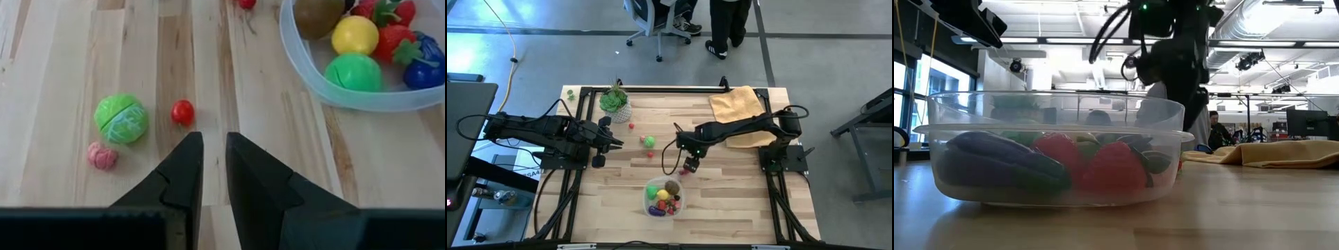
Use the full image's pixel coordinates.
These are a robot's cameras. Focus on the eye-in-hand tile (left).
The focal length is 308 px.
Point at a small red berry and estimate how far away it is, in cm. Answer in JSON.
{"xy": [182, 112], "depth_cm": 30.1}
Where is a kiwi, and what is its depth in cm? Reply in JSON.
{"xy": [319, 7], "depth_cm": 31.5}
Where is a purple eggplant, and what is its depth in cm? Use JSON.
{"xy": [426, 64], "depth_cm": 29.0}
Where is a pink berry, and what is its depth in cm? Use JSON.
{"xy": [103, 156], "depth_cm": 28.7}
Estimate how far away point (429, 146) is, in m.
0.284
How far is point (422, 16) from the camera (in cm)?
35.1
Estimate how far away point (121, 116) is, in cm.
27.9
